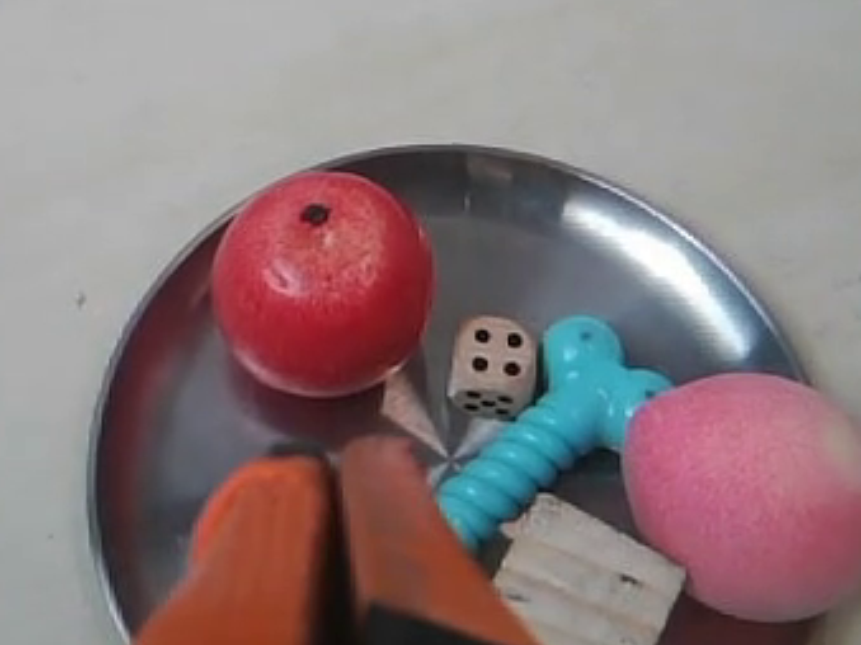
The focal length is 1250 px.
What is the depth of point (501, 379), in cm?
44.9
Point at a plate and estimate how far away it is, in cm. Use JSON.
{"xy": [638, 214], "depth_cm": 50.2}
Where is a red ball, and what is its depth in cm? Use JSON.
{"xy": [318, 283], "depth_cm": 42.6}
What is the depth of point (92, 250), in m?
0.522
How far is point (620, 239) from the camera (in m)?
0.501
